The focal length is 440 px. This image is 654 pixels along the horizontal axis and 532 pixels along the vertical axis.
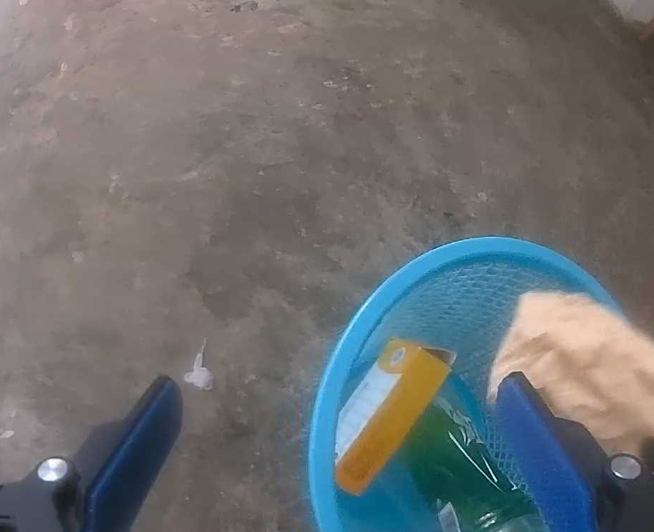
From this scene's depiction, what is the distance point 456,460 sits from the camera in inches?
10.98

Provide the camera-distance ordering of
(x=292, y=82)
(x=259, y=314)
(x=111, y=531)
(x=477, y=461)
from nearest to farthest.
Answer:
1. (x=111, y=531)
2. (x=477, y=461)
3. (x=259, y=314)
4. (x=292, y=82)

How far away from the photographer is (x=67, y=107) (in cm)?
46.0

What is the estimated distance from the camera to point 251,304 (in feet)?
1.427

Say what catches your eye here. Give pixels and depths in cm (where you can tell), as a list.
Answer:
- small white scrap [200, 371]: 40.1 cm
- green bottle [473, 481]: 26.0 cm
- orange-and-white carton [396, 410]

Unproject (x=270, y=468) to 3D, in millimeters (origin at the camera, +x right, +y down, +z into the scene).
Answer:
(-55, 193, 383)

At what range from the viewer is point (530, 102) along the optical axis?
65.2 centimetres

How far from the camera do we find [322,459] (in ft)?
0.647

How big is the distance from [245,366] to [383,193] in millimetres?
258

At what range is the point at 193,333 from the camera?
411 millimetres

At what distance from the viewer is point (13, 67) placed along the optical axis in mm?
461

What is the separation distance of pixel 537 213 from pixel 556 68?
38.8cm

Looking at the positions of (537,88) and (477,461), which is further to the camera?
(537,88)

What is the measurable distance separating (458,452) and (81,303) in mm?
374

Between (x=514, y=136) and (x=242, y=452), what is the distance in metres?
0.574

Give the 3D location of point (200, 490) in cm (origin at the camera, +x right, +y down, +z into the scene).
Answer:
(-12.1, 21.1, 36.2)

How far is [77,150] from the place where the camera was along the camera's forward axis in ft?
1.462

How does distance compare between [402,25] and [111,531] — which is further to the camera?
[402,25]
